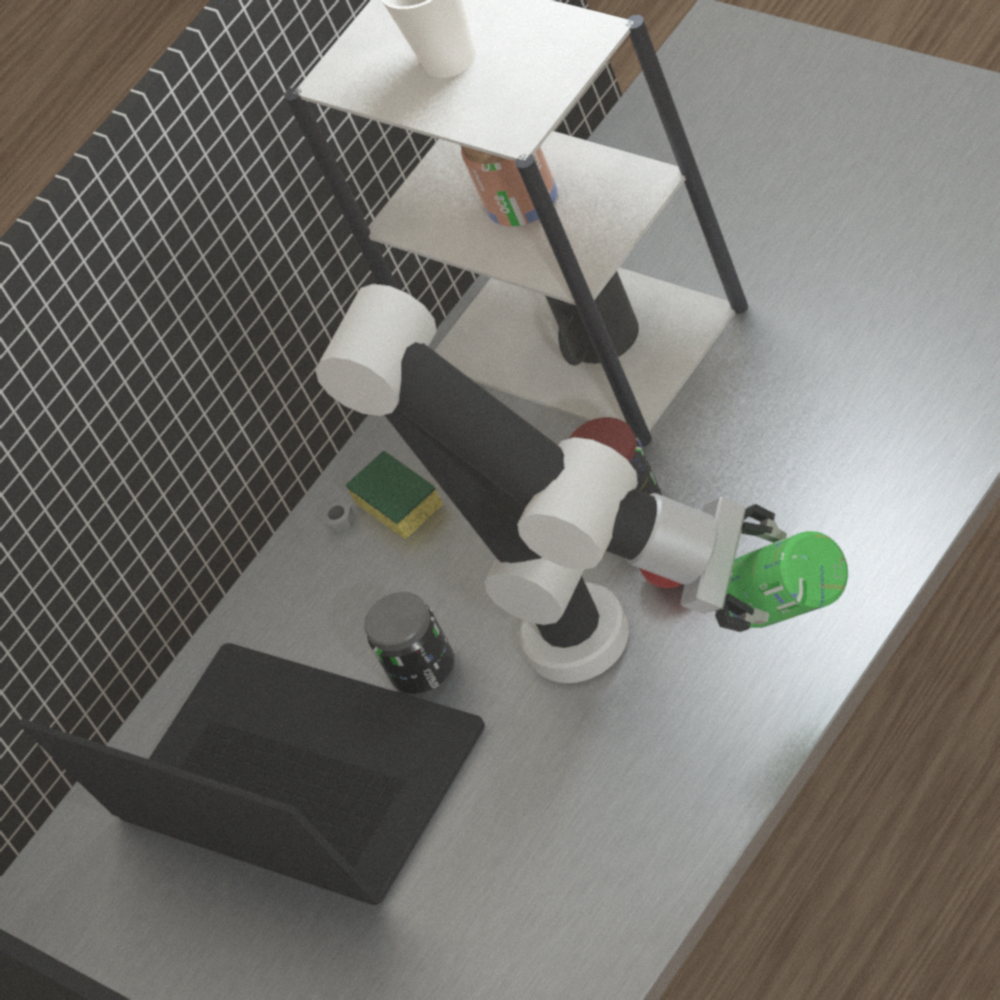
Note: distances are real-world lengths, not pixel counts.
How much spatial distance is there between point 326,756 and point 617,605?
13.98 inches

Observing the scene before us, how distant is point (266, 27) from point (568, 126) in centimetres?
65.2

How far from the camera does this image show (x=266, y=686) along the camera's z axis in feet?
11.43

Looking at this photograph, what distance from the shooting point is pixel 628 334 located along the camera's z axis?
3634mm

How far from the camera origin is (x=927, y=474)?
11.161 feet

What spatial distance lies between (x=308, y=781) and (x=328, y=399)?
760 millimetres

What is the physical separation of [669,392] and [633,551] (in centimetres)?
55.4

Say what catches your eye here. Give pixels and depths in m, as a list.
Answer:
- jar [790,576]: 3.057 m
- laptop [291,754]: 3.412 m

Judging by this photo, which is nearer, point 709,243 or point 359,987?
point 359,987

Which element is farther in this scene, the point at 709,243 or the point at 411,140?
the point at 411,140

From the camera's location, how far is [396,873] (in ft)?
10.76

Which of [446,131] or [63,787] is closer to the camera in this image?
[446,131]

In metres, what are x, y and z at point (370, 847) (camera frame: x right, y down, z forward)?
(-0.136, 0.366, 3.302)

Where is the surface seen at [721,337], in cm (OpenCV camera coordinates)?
(25.6, -18.8, 362.0)

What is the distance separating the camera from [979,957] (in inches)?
158.61

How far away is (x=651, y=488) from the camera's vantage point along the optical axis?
345.3 centimetres

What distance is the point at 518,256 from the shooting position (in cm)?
346.7

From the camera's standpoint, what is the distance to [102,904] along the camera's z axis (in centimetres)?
337.9
